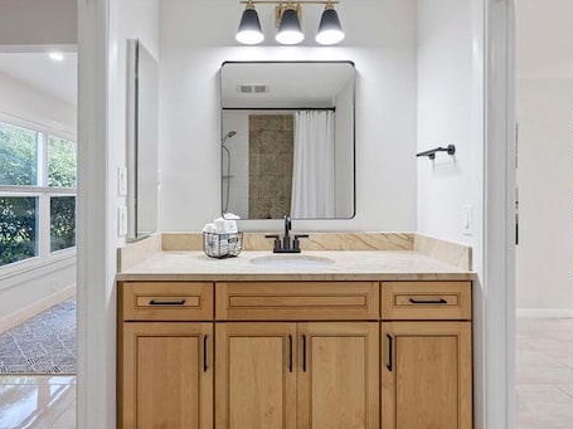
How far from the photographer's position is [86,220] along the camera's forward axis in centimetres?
173

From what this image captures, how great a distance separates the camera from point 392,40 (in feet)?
8.26

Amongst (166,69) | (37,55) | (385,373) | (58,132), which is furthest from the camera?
(58,132)

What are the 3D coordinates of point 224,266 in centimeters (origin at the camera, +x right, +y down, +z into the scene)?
(-27, 23, 202)

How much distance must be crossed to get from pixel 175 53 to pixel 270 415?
1.91 m

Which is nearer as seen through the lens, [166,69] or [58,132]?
[166,69]

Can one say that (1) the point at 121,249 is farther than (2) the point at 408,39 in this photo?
No

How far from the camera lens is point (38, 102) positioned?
4890 millimetres

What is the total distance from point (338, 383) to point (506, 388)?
0.65m

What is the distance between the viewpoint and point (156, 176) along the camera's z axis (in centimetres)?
242

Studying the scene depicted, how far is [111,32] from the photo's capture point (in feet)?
5.75

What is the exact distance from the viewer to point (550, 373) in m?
3.00

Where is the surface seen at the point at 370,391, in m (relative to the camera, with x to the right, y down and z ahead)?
(0.34, 0.72, 1.84)

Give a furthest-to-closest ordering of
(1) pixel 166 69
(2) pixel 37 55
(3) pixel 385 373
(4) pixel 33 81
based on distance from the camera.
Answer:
1. (4) pixel 33 81
2. (2) pixel 37 55
3. (1) pixel 166 69
4. (3) pixel 385 373

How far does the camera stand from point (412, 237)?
2515mm

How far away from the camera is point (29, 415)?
8.09 ft

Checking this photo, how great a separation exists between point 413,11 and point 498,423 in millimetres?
2084

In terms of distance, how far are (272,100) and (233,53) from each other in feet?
1.10

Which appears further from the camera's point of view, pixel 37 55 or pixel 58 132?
pixel 58 132

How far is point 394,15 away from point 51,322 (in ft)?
12.9

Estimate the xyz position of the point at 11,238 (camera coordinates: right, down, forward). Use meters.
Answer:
(-2.66, 0.23, 4.46)

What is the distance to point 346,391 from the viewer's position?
184 cm

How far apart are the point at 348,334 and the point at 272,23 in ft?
5.63
